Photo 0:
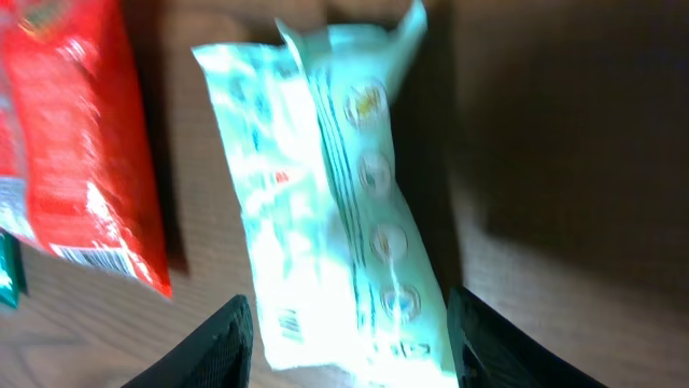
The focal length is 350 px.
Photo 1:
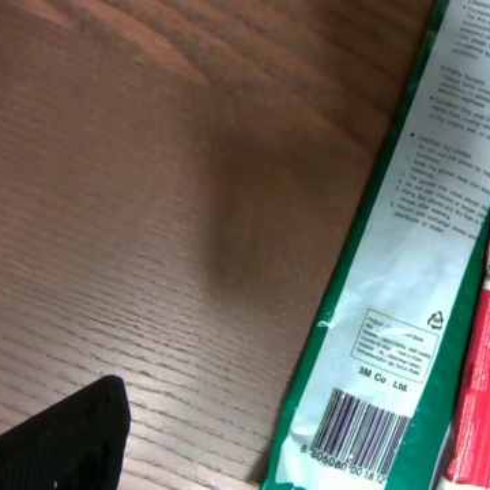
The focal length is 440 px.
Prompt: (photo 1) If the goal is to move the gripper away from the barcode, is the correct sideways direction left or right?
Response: left

